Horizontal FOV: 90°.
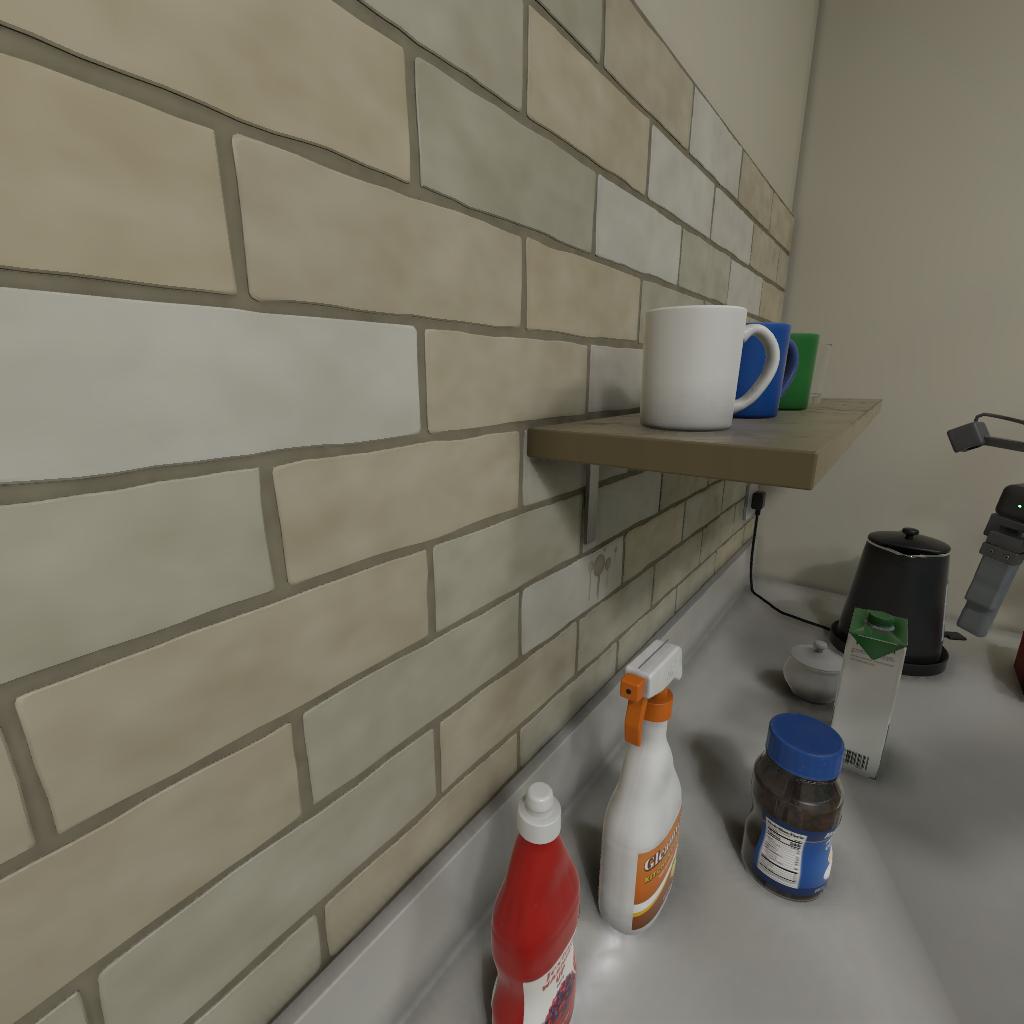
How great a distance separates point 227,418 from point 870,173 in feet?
4.328

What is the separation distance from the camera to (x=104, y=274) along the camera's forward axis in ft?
0.658

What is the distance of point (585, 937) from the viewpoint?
472 mm

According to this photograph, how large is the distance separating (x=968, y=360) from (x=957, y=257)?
0.640 feet

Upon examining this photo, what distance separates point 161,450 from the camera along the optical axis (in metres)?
0.226

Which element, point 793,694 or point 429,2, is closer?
point 429,2

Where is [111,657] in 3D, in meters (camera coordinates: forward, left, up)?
(0.225, 0.175, -0.064)

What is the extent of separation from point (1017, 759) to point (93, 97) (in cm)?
109.3

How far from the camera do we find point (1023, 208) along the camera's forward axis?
914 millimetres

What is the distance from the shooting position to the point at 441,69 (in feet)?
1.031

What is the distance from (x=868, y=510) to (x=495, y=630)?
42.16 inches

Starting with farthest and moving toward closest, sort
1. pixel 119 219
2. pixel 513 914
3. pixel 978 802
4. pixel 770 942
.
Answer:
1. pixel 978 802
2. pixel 770 942
3. pixel 513 914
4. pixel 119 219

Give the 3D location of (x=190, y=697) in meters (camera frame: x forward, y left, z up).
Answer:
(0.253, 0.158, -0.091)

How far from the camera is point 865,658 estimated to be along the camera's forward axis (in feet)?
2.077

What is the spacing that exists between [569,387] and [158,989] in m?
0.488

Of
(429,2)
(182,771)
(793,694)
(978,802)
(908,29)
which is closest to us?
(182,771)

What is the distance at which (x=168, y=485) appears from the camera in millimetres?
230

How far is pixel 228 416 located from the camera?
0.246 metres

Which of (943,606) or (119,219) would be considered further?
(943,606)

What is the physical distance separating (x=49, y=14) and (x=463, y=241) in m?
0.214

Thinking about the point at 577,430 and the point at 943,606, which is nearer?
the point at 577,430

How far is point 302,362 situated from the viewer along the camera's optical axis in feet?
0.890

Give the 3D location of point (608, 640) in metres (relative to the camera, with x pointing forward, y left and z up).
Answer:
(0.663, -0.125, -0.166)
